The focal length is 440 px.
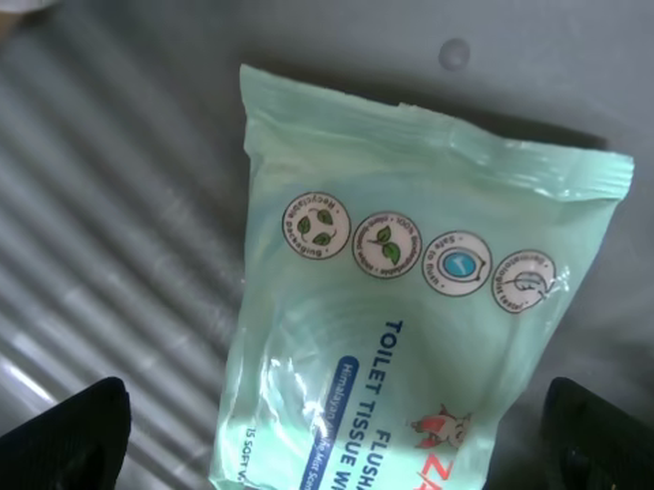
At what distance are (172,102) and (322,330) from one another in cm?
6.6

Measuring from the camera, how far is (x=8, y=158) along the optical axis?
116mm

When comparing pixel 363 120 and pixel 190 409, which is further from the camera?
pixel 190 409

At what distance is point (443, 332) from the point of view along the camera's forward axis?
9.9 centimetres

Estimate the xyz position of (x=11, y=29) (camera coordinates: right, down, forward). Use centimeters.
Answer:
(-7.5, -5.1, 10.4)

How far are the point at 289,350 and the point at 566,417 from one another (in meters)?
0.058

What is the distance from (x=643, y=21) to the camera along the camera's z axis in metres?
0.095

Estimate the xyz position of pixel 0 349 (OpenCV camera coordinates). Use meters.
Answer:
(-0.104, 0.033, 0.140)

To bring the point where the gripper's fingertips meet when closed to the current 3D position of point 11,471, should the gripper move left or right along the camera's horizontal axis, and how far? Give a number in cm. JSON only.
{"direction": "left", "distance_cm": 4.5}

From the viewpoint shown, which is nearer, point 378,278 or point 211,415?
point 378,278

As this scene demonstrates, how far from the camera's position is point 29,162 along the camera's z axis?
11.6cm

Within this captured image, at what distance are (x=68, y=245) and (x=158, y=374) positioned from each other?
48mm

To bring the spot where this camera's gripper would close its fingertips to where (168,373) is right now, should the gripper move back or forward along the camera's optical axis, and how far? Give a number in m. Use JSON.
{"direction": "forward", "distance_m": 0.045}

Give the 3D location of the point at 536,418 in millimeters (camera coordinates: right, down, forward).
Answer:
(42, 35, 87)

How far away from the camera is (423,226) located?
9.4cm

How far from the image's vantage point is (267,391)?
0.108 meters

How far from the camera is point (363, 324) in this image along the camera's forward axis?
0.326 feet

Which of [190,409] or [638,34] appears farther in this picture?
[190,409]

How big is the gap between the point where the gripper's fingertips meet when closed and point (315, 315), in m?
0.019

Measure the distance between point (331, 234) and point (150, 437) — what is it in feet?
0.351

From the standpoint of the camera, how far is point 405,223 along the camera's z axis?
9.4 cm

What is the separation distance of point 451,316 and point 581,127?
5.5cm

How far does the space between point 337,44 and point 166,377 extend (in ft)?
0.363

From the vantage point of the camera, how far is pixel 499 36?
0.098 m

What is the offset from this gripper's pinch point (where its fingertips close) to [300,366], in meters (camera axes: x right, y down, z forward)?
(-0.005, -0.005, 0.009)
